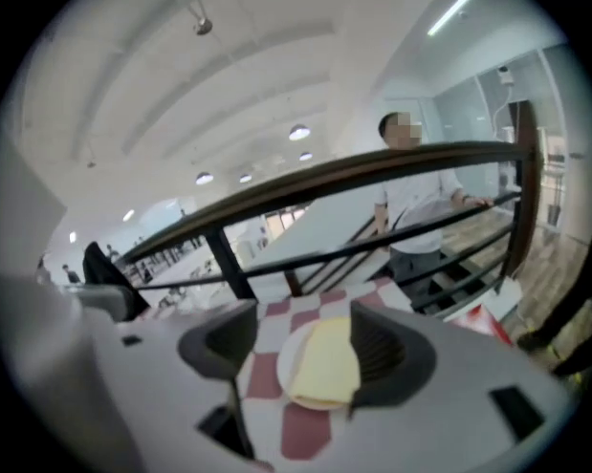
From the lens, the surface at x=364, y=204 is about 1.71 meters away.
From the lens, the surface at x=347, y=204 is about 1.78 meters away.
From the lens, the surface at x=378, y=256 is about 1.80 meters away.
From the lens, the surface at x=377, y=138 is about 2.11 meters away.
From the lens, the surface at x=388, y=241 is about 0.38 meters away.
